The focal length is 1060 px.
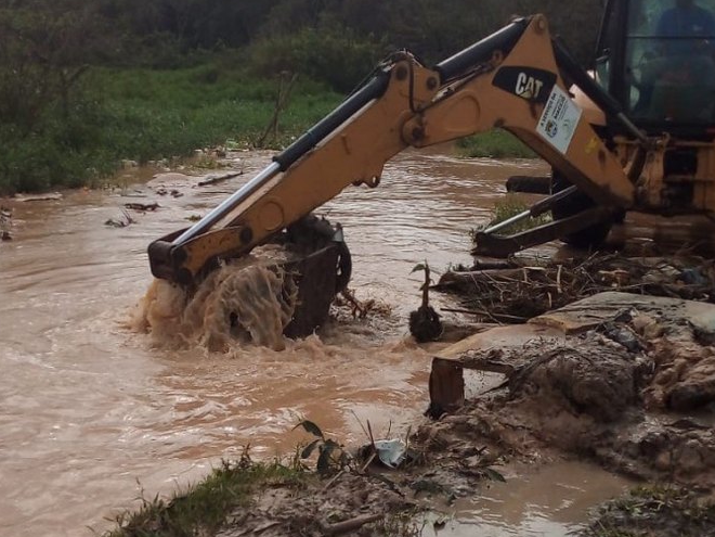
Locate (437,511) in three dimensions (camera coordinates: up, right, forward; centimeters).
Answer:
(-86, 28, 376)

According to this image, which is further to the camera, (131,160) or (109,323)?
(131,160)

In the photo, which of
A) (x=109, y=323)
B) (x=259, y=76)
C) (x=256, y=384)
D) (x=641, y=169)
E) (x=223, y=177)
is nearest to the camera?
(x=256, y=384)

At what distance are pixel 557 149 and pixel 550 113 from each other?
29 cm

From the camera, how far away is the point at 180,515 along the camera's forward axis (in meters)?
3.70

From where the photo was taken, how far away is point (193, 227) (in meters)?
6.20

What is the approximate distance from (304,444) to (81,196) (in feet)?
28.6

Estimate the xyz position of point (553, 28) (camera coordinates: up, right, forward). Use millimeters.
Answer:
(6472, 5286, 28543)

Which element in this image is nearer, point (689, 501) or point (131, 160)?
point (689, 501)

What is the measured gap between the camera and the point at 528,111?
7104mm

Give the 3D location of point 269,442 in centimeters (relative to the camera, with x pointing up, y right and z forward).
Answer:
(-82, -42, 501)

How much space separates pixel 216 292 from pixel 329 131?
1.20 metres

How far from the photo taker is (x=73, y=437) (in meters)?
5.02

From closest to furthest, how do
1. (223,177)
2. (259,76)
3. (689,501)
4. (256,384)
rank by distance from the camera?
(689,501) < (256,384) < (223,177) < (259,76)

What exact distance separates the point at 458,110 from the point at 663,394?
9.25 feet

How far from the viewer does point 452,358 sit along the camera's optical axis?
4.93 metres

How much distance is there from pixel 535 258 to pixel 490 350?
13.1 feet

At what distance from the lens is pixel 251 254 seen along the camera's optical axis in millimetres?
6443

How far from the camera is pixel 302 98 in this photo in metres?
30.2

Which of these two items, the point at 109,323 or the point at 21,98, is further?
the point at 21,98

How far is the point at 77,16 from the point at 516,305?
17.0m

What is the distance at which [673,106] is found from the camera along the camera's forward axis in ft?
27.8

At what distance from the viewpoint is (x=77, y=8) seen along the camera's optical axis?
32.4 m
